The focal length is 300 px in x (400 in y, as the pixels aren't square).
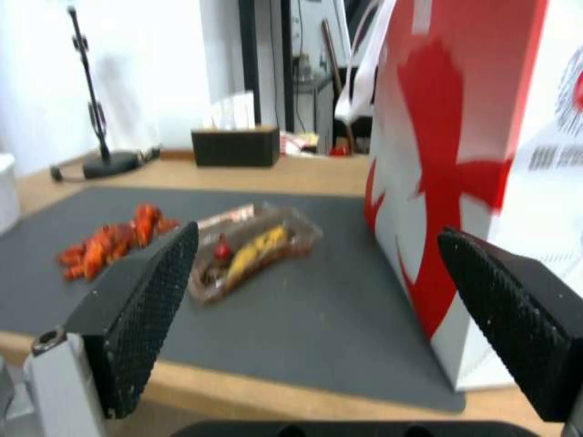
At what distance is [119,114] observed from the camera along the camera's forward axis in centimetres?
98.6

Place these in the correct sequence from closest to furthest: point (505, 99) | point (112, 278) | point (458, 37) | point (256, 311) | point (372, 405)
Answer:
point (112, 278) < point (505, 99) < point (458, 37) < point (372, 405) < point (256, 311)

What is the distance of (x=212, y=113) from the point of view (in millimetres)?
812

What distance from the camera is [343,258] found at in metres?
0.45

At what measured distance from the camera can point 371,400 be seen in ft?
0.85

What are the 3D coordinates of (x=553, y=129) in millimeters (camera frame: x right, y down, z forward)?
(165, -42, 186)

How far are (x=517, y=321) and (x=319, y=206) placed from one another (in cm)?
51.8

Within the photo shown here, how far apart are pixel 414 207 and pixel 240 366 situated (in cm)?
21.3

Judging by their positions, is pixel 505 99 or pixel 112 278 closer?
pixel 112 278

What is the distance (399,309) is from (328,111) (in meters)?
2.60

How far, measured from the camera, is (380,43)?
0.24m

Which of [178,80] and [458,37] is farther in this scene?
[178,80]

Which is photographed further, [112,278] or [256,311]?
[256,311]

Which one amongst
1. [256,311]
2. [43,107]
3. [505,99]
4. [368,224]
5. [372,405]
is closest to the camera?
[505,99]

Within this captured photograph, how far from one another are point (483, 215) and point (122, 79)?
1.06 metres

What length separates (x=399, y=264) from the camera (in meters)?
0.35

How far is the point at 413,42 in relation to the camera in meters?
0.27

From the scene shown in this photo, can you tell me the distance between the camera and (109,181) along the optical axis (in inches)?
30.93

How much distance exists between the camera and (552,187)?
7.81 inches

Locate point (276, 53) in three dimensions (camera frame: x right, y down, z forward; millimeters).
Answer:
(-74, -558, 1320)

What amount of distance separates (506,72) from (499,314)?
0.15 metres

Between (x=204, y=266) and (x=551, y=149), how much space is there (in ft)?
1.25

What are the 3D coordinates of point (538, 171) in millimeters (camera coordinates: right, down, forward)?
(163, -23, 194)
